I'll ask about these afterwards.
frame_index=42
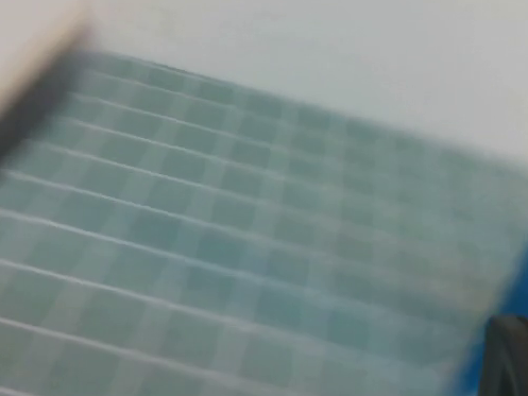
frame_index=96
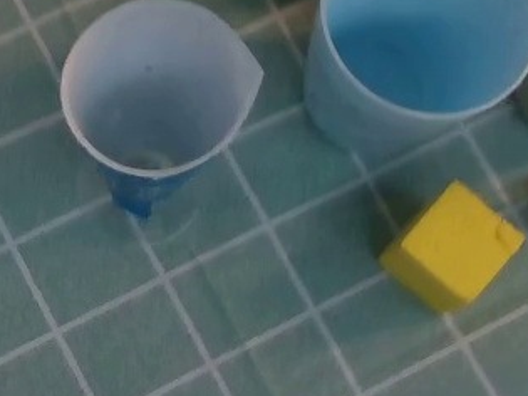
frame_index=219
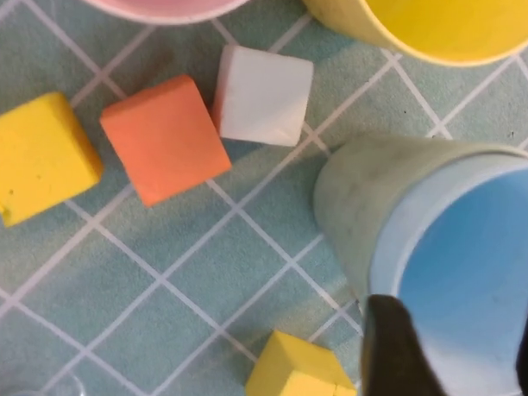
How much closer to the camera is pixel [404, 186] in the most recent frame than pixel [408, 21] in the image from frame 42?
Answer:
40.5 centimetres
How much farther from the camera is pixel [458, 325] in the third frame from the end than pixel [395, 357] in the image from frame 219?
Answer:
33.2 centimetres
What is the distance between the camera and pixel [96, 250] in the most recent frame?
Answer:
23.1 centimetres
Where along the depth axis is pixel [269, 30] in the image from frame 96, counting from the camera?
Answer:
43.9 centimetres
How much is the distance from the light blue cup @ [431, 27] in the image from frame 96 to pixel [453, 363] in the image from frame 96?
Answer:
13.4 centimetres
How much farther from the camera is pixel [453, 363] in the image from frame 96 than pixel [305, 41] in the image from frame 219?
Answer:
18.9 centimetres
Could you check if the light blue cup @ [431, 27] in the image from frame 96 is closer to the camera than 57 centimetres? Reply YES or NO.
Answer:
YES
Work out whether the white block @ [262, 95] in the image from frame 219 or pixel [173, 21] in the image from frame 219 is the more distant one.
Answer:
The white block @ [262, 95] in the image from frame 219
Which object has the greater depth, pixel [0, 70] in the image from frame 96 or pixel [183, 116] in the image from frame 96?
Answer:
Pixel [0, 70] in the image from frame 96
